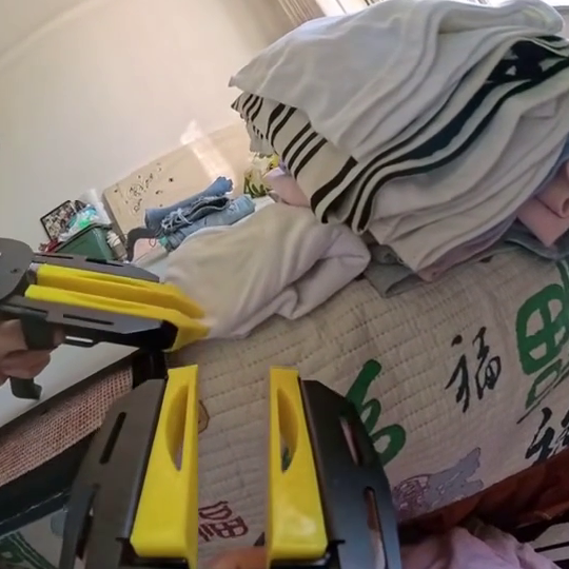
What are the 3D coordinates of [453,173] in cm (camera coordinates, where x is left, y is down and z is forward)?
(-13.1, -9.3, 21.4)

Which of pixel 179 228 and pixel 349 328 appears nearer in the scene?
pixel 349 328

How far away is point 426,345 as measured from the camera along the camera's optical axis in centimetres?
27.7

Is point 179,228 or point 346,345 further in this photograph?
point 179,228

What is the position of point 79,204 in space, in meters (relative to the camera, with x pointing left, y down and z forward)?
(2.012, -0.958, 2.613)

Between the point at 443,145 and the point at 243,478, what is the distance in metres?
0.341

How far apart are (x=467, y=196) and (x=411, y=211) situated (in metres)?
0.052

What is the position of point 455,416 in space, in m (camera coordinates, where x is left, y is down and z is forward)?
(-0.191, 0.126, 0.274)

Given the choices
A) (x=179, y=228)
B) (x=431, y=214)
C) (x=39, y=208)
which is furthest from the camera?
(x=39, y=208)

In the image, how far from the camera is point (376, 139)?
0.705 ft

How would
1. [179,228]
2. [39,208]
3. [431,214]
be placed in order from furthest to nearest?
[39,208]
[179,228]
[431,214]

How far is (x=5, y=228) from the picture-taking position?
2.410 m

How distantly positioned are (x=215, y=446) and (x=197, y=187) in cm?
289.8

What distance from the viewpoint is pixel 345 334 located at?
283 mm

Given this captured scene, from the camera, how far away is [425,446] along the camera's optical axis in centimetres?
27.3

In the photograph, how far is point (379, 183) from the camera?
0.220m

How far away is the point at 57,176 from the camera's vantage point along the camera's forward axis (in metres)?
2.509

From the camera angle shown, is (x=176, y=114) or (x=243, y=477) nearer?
(x=243, y=477)

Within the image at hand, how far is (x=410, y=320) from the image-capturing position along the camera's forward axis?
284 mm

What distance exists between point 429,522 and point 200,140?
323.9 centimetres

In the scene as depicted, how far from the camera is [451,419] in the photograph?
274mm

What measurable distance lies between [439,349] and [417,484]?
17.6 cm

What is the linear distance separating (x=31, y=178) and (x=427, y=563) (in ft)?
12.846
